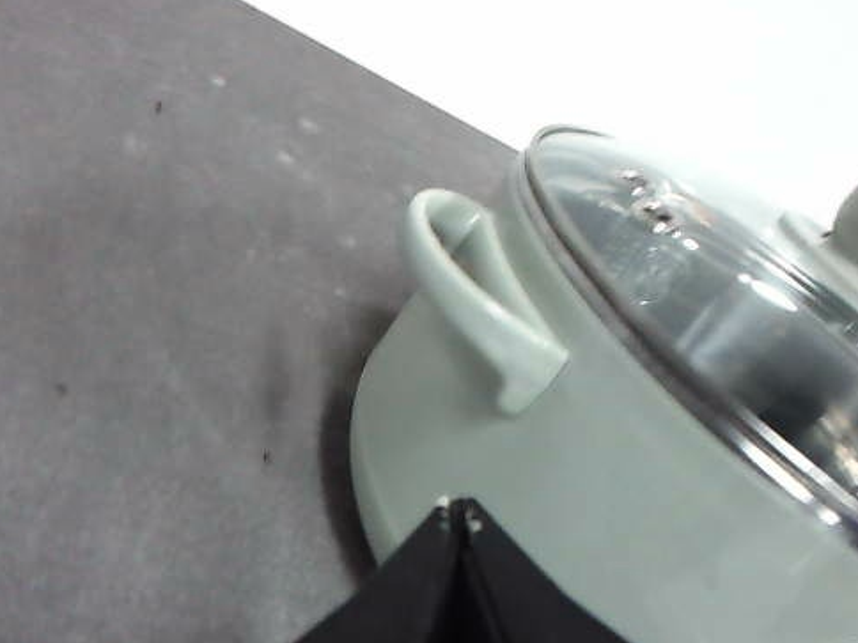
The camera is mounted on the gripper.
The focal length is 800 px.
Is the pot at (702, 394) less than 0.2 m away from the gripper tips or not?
Yes.

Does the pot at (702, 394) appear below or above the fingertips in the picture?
Above.

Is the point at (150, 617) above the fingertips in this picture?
No.

